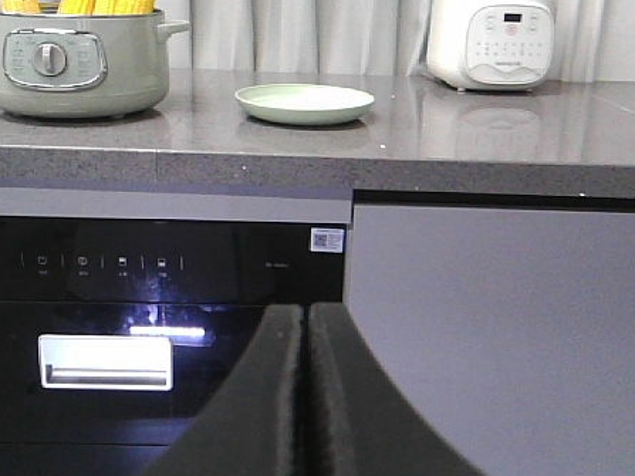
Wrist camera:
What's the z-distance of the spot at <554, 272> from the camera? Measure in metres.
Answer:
Approximately 0.865 metres
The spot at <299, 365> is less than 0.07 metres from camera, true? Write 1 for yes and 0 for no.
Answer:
0
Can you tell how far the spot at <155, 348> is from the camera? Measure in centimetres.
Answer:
Approximately 90.0 centimetres
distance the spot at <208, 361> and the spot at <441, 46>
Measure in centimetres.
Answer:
Approximately 69.5 centimetres
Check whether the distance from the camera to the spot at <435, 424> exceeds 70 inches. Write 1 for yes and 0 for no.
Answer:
0
